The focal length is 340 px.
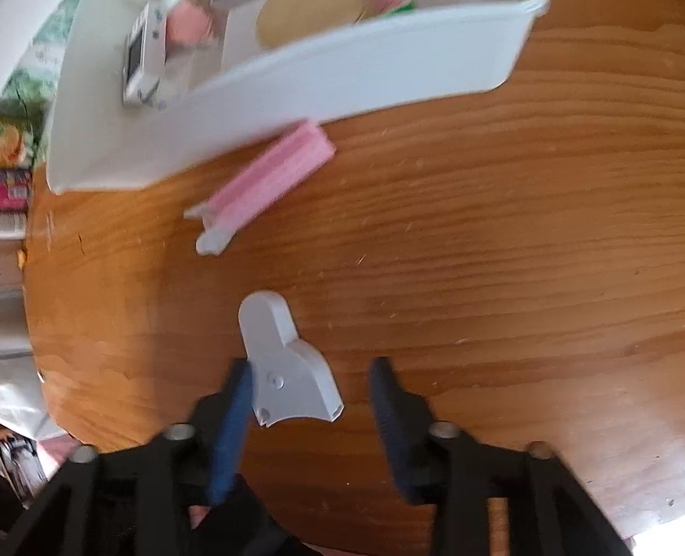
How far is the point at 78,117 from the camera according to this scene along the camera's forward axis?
0.605ft

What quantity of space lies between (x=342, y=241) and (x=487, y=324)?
89mm

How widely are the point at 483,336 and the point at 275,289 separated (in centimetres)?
12.2

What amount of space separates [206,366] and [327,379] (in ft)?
0.326

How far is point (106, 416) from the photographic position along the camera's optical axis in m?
0.301

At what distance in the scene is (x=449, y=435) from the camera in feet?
0.247

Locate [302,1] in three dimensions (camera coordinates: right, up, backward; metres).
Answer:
(-0.013, 0.114, -0.103)

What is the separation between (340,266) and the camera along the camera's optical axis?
18.6 centimetres

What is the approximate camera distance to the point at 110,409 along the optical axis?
0.295m

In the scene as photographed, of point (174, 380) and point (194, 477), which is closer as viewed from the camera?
point (194, 477)

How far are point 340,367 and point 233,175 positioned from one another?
13.9cm

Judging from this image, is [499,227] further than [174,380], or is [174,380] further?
[174,380]

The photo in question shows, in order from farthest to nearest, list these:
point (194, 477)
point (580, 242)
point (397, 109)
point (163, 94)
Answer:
1. point (163, 94)
2. point (397, 109)
3. point (580, 242)
4. point (194, 477)

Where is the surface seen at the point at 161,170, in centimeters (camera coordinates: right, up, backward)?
(-12.1, 7.3, -19.5)

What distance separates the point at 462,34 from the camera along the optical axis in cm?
8.4

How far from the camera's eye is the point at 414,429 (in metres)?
0.079

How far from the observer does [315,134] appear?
164mm

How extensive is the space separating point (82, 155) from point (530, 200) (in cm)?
30.4

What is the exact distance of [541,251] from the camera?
148mm

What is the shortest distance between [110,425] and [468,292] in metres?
0.400

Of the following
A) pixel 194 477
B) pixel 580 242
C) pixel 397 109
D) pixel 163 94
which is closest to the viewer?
pixel 194 477

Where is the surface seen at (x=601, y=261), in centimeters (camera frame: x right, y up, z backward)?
(13.5, 0.9, -13.6)

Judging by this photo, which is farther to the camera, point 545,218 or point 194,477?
point 545,218
